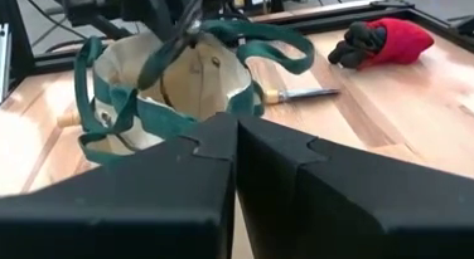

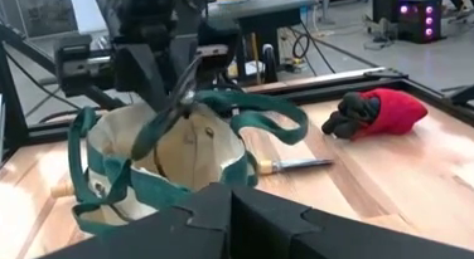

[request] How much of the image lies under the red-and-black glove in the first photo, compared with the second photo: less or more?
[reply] more
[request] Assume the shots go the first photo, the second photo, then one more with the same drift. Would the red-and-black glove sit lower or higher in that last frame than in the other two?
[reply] lower
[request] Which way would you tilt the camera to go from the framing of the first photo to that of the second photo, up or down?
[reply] up
